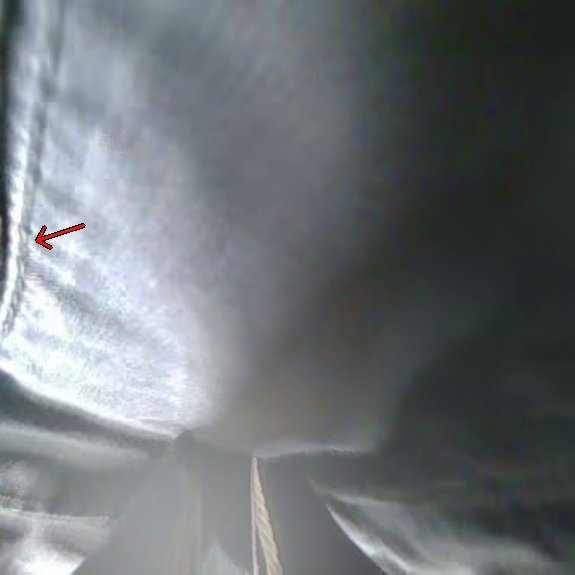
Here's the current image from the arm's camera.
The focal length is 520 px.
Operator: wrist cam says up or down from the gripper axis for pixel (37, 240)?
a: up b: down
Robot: a: up
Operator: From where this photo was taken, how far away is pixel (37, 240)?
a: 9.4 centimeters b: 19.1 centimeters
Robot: a: 9.4 centimeters
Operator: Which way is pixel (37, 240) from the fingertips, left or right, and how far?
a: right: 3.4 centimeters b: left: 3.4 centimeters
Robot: b: left: 3.4 centimeters
